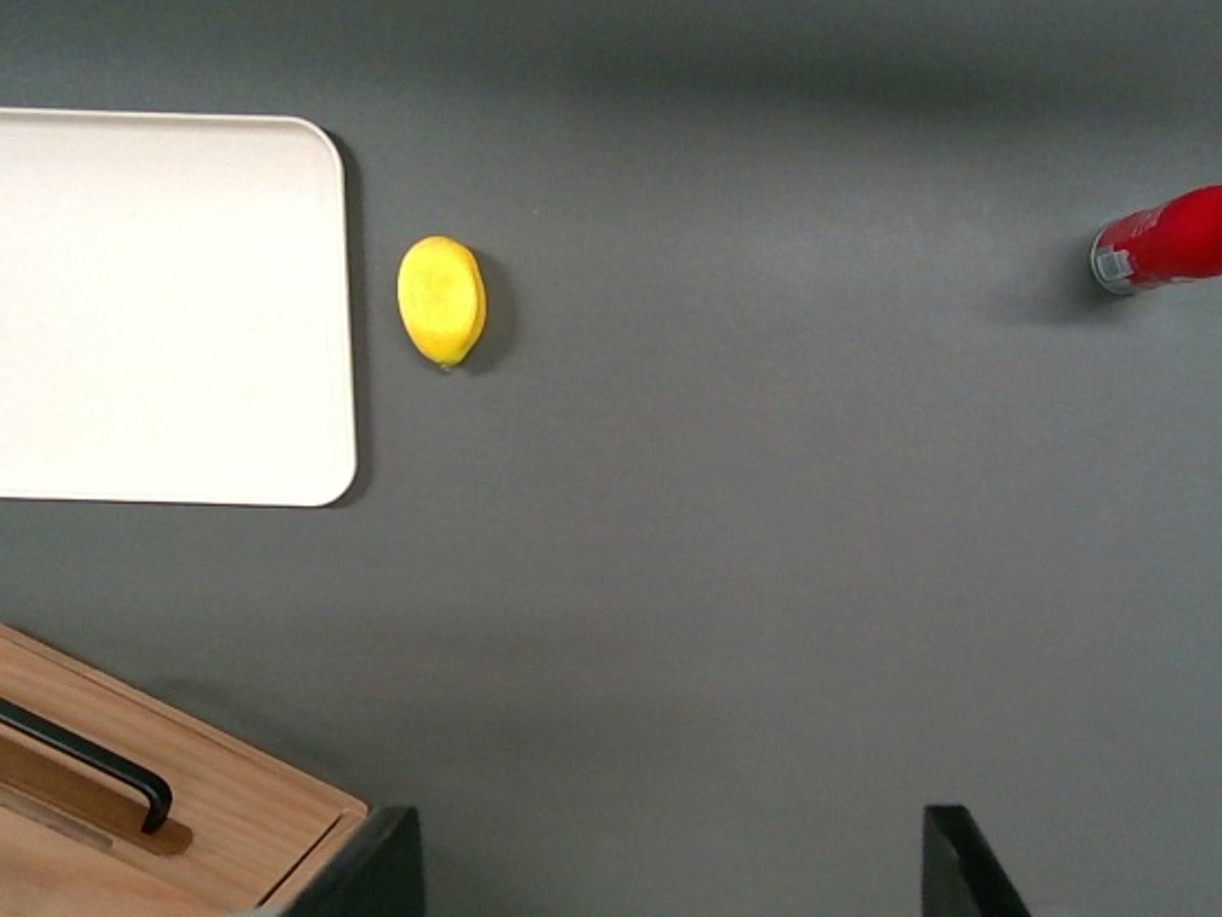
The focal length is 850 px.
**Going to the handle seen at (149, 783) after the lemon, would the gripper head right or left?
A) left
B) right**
A

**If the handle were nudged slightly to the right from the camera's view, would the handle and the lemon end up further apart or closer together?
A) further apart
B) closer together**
B

